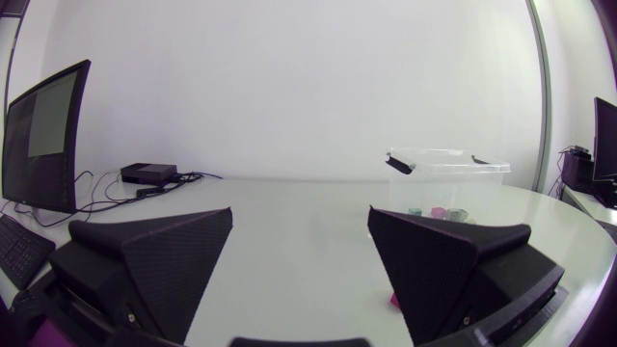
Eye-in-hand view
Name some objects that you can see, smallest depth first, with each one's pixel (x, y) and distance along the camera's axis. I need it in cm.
1. clear plastic box: [455, 185]; 32.5 cm
2. pink block: [440, 212]; 36.0 cm
3. small black box: [156, 174]; 66.8 cm

